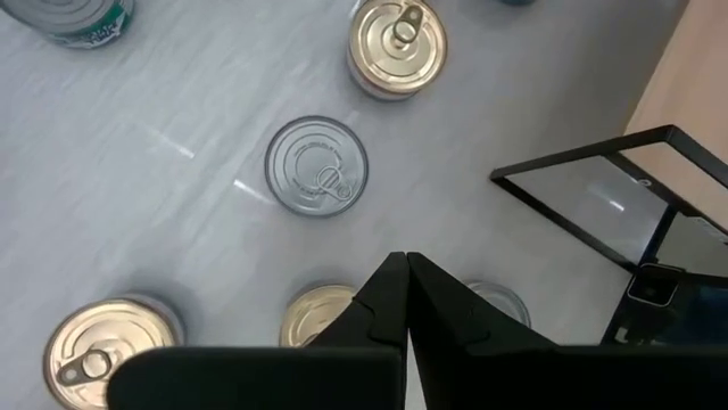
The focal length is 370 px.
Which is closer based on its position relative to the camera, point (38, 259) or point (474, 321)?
point (474, 321)

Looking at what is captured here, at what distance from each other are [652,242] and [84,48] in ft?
1.96

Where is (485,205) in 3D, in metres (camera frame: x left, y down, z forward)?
(-0.120, -0.003, 0.374)

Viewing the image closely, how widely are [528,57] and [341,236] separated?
0.27 m

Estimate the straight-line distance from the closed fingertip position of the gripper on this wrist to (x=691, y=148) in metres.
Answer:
0.19

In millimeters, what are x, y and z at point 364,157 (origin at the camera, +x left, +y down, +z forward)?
(2, -43, 313)

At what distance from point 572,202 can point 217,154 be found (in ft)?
1.20

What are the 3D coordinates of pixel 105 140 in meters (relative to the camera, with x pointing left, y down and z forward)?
(0.218, -0.057, 0.304)

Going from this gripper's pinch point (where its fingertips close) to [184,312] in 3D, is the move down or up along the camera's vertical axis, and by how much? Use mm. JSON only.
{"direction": "down", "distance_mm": 71}

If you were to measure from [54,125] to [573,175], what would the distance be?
0.49 m

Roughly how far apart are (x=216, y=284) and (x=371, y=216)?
5.92 inches

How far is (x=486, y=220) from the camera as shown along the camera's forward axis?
1.228 feet

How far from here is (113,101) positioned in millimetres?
305

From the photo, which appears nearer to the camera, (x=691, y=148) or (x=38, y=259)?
(x=691, y=148)

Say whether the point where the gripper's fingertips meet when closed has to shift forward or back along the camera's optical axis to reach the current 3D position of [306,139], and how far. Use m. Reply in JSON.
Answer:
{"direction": "forward", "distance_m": 0.194}

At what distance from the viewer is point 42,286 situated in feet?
0.96

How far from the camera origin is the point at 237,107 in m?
0.33

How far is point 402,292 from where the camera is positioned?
0.255 ft

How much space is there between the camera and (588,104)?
1.312 ft

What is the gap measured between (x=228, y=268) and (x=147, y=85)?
170mm

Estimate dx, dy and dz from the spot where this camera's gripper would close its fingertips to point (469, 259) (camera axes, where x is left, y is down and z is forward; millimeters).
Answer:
(-93, 32, 261)

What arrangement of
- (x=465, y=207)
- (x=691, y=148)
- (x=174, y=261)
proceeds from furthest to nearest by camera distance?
(x=465, y=207) → (x=174, y=261) → (x=691, y=148)

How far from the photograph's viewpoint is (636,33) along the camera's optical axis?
1.361 feet

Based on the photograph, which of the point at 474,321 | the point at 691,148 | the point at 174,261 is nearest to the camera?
the point at 474,321

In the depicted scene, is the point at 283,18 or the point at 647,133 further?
the point at 283,18

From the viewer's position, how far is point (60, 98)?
297mm

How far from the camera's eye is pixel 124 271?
0.31 m
